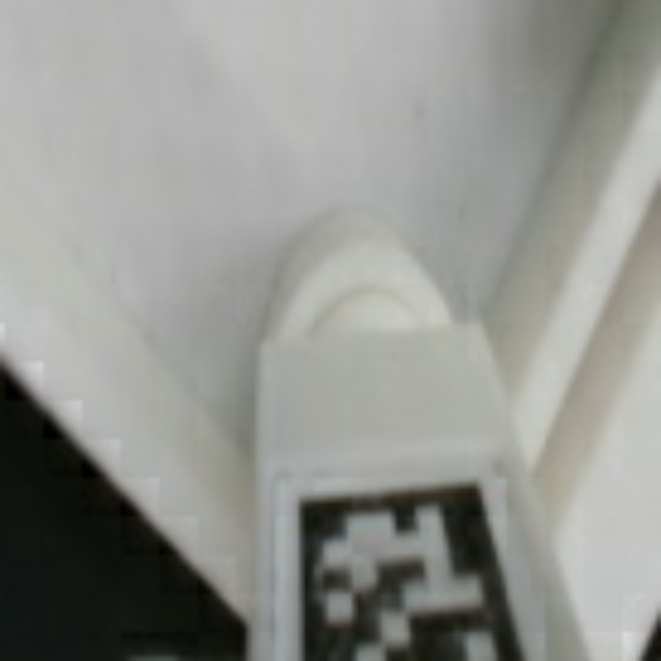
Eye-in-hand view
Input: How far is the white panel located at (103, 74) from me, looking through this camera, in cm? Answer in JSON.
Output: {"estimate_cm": 13.6}
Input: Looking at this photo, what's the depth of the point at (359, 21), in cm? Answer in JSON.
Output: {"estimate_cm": 14.0}
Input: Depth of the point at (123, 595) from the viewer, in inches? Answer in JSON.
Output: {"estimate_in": 5.9}
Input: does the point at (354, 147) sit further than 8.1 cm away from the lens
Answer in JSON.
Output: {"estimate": true}
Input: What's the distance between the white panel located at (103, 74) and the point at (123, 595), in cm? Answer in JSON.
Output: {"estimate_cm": 5.6}
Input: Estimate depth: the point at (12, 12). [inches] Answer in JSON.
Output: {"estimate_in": 5.3}
